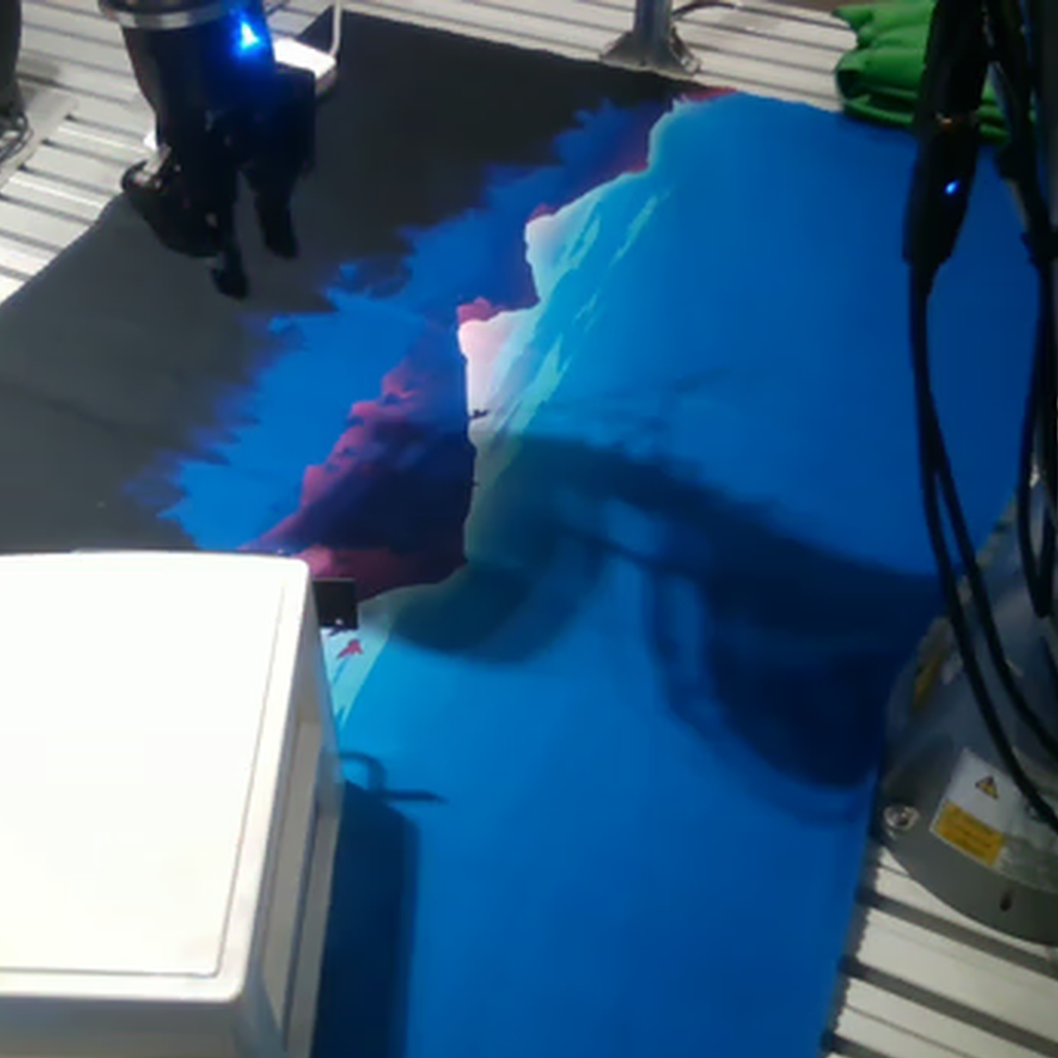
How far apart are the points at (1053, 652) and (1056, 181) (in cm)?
24.7
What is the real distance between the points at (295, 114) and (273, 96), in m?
0.027
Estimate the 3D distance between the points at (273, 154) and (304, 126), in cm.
3.3
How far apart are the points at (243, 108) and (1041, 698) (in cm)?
50.9
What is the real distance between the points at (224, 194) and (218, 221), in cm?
1.7
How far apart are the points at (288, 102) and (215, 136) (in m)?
0.066
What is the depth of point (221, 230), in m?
0.779
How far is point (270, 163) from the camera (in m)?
0.787
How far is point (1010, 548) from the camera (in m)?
0.697
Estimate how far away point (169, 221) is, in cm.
74.7
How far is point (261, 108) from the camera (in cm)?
75.9
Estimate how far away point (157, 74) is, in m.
0.710
